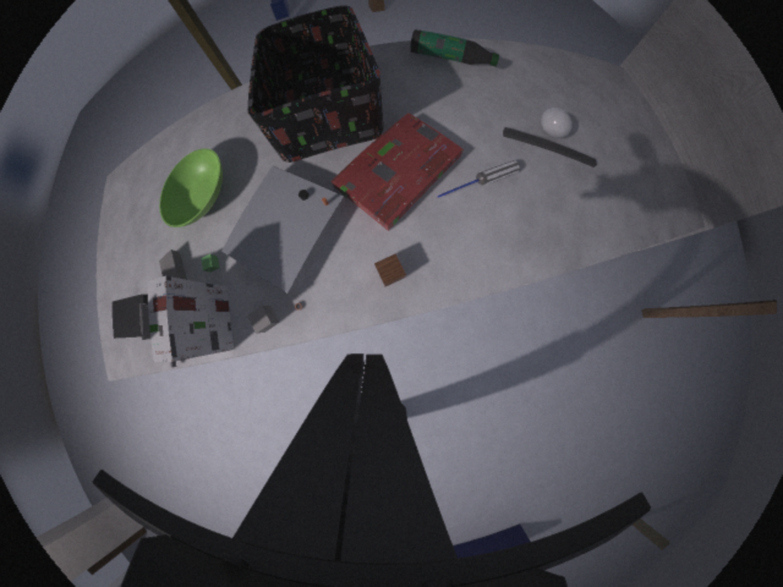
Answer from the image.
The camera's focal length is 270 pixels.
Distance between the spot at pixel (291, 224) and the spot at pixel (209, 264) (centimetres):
15
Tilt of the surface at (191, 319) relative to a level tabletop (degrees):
90
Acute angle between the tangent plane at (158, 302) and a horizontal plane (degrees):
0
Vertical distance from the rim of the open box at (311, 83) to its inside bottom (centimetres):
11
